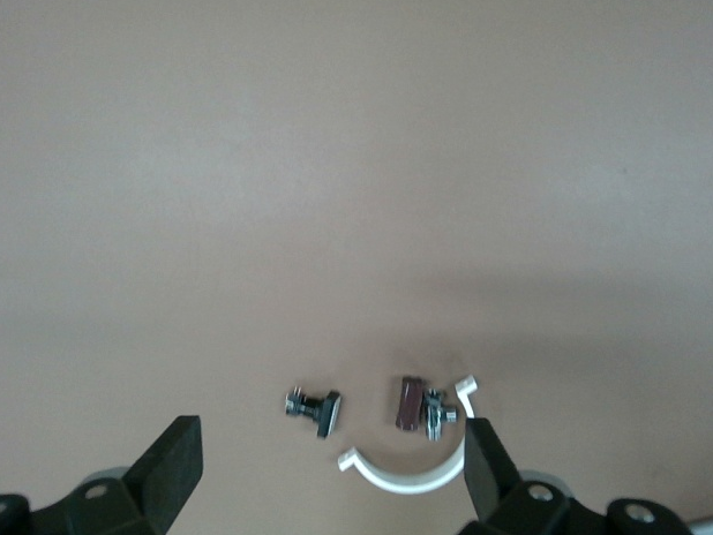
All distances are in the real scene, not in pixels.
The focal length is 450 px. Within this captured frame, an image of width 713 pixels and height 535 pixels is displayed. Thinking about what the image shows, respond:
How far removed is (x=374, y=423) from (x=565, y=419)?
0.791 ft

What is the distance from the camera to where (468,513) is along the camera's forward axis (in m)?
0.572

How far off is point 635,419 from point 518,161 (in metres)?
0.354

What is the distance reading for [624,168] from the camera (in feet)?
1.707

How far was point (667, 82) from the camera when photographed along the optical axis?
20.04 inches

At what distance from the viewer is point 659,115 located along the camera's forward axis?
20.20 inches

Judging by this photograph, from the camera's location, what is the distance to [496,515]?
0.099 metres

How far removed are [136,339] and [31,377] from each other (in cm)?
15.0

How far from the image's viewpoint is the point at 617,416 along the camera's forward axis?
1.810 ft

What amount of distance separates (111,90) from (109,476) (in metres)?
0.542

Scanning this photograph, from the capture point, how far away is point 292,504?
578 mm

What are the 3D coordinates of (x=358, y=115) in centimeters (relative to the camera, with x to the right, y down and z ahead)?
(0.2, -17.7, 52.4)

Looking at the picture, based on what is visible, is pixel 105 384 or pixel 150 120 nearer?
pixel 150 120

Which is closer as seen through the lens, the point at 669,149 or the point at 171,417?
the point at 669,149

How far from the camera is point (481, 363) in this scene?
0.550 metres

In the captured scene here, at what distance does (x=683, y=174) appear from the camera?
1.703 feet

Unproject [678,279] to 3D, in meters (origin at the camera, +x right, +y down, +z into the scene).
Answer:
(0.390, 0.015, 0.532)

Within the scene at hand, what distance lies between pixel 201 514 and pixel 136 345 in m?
0.241

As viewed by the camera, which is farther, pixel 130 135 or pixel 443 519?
pixel 443 519

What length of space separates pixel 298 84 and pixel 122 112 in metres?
0.212

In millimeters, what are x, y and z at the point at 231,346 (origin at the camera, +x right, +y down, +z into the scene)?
(-156, 99, 558)
